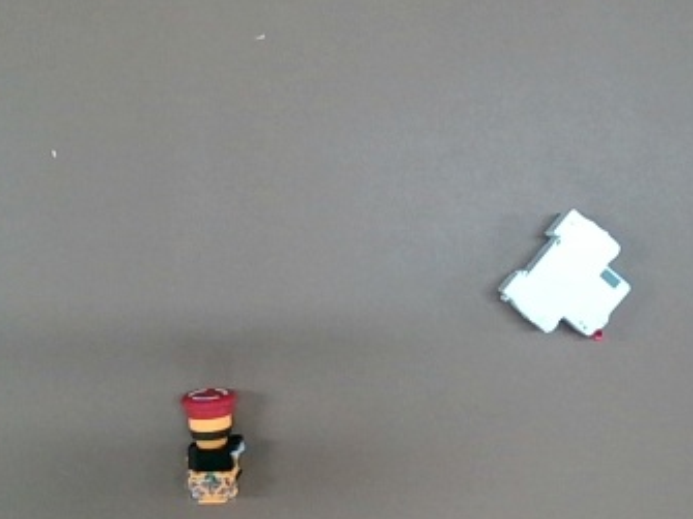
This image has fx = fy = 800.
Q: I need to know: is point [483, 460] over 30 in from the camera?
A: no
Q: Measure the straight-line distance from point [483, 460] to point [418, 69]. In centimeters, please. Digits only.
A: 28.3
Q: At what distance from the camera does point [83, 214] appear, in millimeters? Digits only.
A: 588
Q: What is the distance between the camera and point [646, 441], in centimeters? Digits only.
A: 56.2
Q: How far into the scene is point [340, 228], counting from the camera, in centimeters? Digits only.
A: 57.6
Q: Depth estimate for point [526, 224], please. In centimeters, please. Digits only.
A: 56.7
